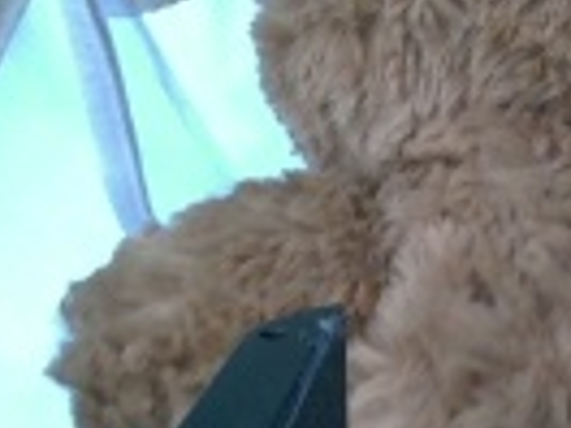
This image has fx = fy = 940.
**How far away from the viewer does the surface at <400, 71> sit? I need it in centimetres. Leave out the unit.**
16.9

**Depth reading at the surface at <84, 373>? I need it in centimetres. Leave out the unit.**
17.0

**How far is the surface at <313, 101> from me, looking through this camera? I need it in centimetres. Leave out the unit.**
18.3

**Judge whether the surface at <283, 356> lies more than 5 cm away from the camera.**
Yes

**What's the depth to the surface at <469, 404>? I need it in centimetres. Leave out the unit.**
13.9

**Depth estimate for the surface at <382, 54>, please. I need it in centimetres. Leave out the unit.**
17.1

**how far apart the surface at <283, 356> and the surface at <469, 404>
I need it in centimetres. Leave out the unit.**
5.7

